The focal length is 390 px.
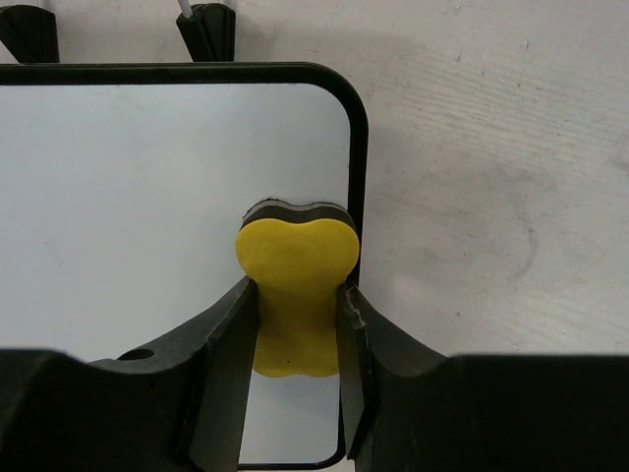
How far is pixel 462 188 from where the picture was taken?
205mm

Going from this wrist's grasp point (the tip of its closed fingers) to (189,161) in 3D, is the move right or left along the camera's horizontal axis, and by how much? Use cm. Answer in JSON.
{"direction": "left", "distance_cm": 3.8}

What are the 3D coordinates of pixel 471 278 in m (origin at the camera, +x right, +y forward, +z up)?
(0.087, 0.212, -0.020)

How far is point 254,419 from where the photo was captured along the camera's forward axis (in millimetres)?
193

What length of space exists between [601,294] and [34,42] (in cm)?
37.7

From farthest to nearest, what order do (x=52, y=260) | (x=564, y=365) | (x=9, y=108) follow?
(x=52, y=260)
(x=9, y=108)
(x=564, y=365)

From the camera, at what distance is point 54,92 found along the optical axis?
12.4 cm

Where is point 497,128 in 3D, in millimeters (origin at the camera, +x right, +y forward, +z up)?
(93, 194, 57)

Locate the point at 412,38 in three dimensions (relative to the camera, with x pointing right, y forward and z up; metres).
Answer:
(0.051, 0.199, 0.106)

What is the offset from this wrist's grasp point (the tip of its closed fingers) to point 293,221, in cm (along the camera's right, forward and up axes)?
(-0.1, -2.3, 2.3)

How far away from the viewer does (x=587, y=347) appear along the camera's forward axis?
0.199 metres

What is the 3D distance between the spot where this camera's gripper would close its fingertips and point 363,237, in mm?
89

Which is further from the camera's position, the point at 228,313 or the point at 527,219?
the point at 527,219

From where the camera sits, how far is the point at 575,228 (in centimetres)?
19.1

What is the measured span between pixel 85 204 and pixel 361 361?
0.406 feet

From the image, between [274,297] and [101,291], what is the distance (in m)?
0.080

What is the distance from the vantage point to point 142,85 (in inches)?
4.88

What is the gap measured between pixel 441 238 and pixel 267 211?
0.394 ft

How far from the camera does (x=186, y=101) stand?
12.6 cm

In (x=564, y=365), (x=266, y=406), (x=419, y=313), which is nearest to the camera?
(x=564, y=365)

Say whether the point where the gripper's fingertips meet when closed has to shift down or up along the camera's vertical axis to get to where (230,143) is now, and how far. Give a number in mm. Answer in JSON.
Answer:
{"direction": "up", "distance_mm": 50}

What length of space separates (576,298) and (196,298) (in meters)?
0.188

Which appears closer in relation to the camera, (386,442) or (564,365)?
(564,365)

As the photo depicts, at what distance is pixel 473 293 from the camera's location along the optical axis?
0.214 metres

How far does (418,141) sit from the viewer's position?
0.681 feet

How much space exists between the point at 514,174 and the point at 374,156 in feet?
0.239
